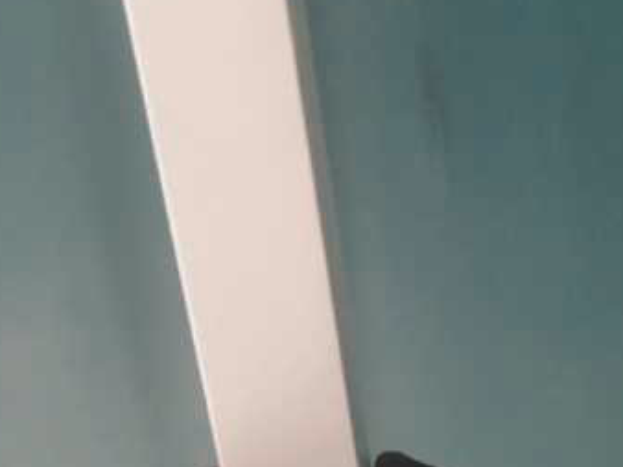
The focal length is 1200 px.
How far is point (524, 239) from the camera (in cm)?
46.6
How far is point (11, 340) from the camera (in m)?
0.50
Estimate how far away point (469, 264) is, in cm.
47.1
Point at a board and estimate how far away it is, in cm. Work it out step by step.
Pixel: (235, 226)
Edge pixels: (204, 389), (341, 362)
Size in the image = √((341 - 204)² + (389 - 362)²) = 140 px
True size ≈ 1.4 cm
Distance = focal length × true size / size in the image = 1200 × 1.4 / 140 = 12.0 cm
